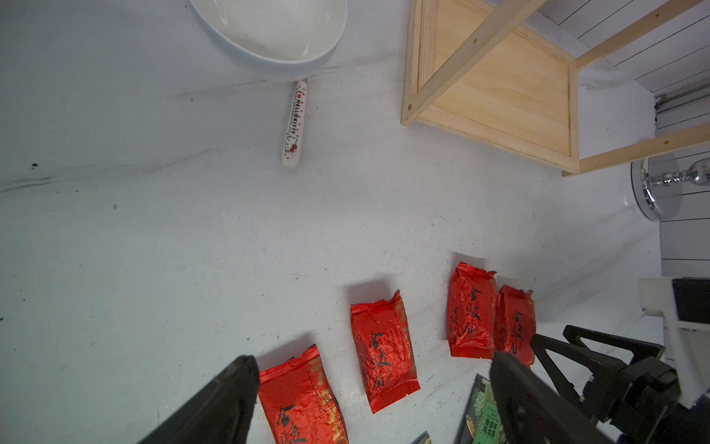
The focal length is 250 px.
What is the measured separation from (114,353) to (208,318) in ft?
0.200

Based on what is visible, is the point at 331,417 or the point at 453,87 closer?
the point at 331,417

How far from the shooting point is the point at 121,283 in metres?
0.187

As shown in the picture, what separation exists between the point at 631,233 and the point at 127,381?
2.405ft

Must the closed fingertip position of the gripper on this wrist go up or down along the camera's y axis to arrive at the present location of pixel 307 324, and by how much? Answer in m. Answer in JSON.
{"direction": "down", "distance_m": 0.039}

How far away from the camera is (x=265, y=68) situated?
0.186 m

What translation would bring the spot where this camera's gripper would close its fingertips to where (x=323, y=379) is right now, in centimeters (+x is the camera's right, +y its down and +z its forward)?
(-3.9, 8.0, 12.7)

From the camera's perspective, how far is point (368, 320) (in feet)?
0.772

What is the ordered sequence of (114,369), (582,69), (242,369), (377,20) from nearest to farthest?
(242,369) → (114,369) → (377,20) → (582,69)

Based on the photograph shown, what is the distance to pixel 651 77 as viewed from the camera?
52.1 centimetres

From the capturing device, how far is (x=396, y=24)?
0.301 metres

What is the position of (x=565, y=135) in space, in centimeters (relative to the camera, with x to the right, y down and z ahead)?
(29.6, -12.3, 37.3)

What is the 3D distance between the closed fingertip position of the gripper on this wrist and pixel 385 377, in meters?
0.161

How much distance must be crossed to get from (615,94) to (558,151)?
0.267 m

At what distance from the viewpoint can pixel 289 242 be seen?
0.235 meters

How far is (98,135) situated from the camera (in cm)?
18.8

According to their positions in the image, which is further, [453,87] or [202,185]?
[453,87]

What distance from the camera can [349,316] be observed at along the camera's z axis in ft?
0.824

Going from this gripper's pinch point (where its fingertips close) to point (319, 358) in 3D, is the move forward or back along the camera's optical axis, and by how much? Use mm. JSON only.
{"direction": "forward", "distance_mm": 129}

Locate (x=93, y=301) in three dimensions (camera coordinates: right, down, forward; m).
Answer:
(-0.198, 0.053, 0.180)

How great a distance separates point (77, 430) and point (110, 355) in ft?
0.152

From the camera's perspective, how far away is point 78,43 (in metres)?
0.189

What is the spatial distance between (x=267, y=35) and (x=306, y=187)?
140mm

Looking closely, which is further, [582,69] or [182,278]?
[582,69]

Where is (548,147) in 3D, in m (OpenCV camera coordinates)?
(0.257, -0.101, 0.355)

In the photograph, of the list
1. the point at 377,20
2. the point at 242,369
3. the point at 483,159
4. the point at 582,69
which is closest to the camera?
the point at 242,369

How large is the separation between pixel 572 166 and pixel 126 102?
52.4 cm
